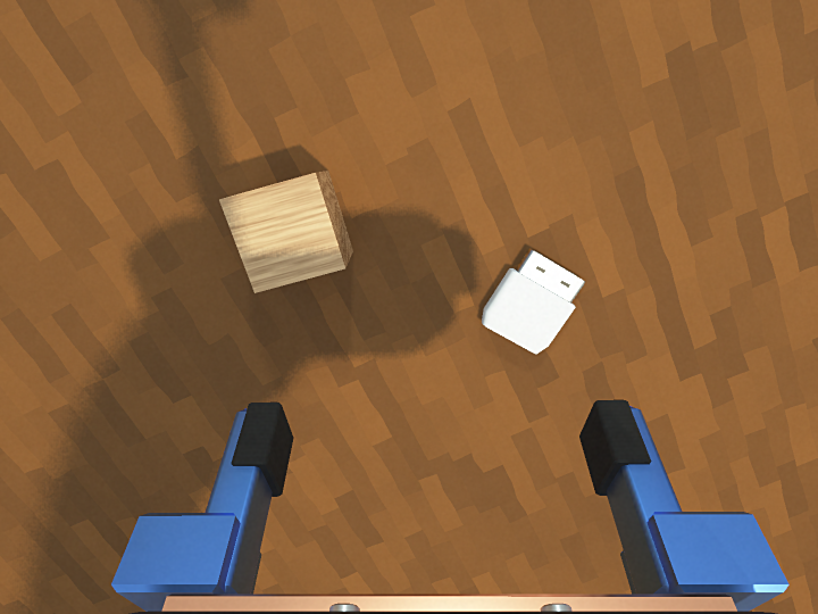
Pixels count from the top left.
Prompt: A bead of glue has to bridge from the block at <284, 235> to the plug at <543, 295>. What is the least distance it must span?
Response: approximately 65 mm

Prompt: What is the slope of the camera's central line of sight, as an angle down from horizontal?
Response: approximately 73 degrees

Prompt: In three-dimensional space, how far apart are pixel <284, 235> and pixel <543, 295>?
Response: approximately 115 mm

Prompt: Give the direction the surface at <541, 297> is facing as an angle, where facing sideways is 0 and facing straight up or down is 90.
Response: approximately 90 degrees

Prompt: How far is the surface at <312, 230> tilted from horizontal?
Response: approximately 0 degrees

